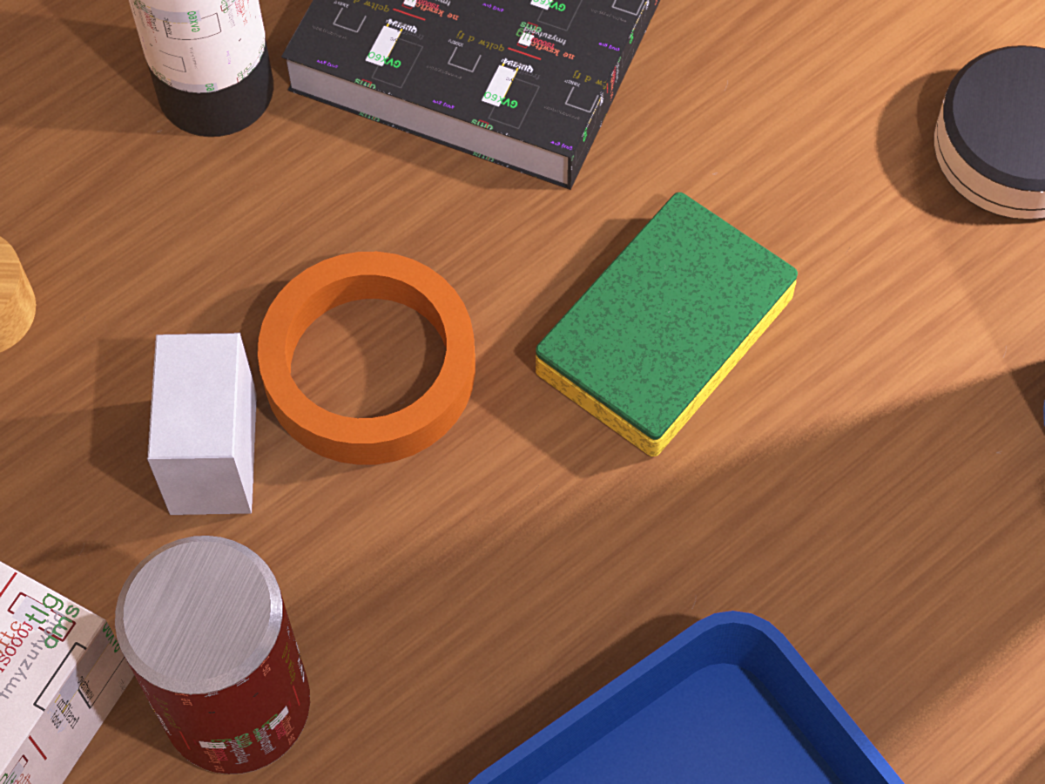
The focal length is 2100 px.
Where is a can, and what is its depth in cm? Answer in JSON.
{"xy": [214, 653], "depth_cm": 81.7}
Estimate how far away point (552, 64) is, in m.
1.048
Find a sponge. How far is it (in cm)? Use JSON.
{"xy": [665, 323], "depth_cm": 98.8}
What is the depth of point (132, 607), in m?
0.826
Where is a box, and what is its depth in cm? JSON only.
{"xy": [203, 423], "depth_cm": 92.4}
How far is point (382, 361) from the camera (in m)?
1.009
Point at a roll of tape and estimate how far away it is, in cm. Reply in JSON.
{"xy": [356, 285], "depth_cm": 101.1}
